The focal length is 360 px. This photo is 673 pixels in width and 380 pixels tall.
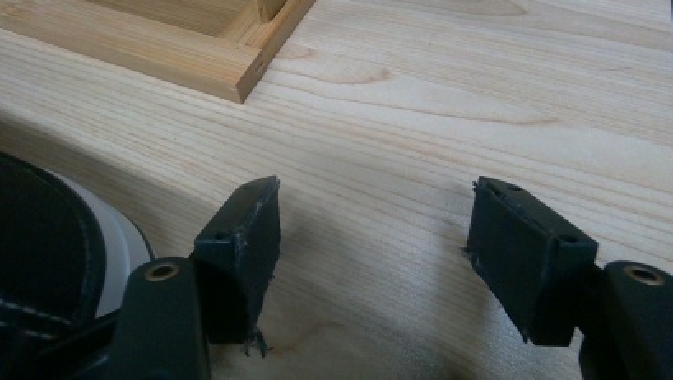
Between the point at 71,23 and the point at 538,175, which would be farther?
the point at 71,23

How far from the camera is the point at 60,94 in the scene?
0.14 meters

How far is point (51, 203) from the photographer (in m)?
0.08

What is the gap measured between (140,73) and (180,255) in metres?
0.08

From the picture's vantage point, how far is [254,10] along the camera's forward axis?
0.493 feet

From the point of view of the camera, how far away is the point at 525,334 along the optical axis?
0.07m

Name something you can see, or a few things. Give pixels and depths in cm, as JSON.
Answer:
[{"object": "tabletop", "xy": [451, 91], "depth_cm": 13.9}]

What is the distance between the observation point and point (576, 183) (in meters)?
0.12

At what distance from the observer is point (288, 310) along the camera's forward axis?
10.0 cm

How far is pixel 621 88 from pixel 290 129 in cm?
13.1

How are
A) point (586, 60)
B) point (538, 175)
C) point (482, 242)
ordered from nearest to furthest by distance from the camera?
point (482, 242) < point (538, 175) < point (586, 60)

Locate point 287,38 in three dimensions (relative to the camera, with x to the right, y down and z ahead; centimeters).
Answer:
(-2.1, -6.5, 15.4)

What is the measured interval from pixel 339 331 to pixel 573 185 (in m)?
0.09

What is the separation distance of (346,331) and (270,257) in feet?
0.10

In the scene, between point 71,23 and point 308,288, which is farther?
point 71,23

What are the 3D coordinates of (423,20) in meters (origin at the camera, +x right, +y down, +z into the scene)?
(0.039, -0.077, 0.160)

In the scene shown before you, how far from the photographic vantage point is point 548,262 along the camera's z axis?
64 millimetres

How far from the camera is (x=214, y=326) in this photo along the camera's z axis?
70 millimetres
